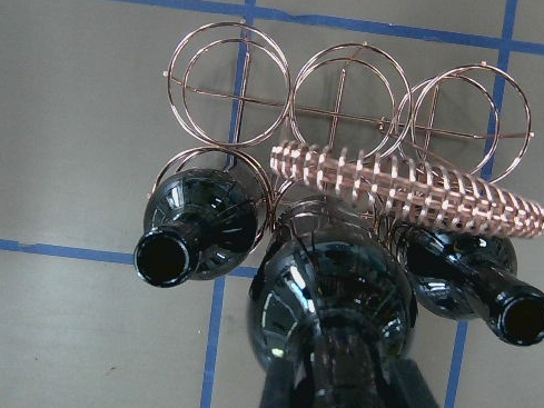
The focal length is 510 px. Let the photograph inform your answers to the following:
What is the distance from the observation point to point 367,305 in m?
0.19

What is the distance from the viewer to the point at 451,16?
1.493ft

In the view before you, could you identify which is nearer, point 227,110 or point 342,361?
point 342,361

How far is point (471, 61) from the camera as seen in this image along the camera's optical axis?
459 mm

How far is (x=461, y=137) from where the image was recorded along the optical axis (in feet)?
1.53

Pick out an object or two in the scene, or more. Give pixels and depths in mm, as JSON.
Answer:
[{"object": "coiled handle", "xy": [412, 185], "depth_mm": 154}, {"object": "held bottle", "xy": [334, 295], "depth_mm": 191}]

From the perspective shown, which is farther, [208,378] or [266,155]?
[208,378]

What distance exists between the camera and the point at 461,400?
0.50m

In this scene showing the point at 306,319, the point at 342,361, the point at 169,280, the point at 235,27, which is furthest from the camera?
the point at 235,27

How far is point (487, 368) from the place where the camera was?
19.48 inches

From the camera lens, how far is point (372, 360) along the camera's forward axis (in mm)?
150

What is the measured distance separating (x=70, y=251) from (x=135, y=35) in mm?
210

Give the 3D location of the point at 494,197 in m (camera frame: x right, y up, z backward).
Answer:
(0.070, 0.002, -0.157)

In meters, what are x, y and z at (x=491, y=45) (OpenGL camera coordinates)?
(0.201, 0.146, -0.457)

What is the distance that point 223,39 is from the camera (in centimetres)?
46.5

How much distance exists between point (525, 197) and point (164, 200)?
1.125ft

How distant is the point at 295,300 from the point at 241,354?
0.33m

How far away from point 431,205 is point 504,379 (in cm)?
42.3
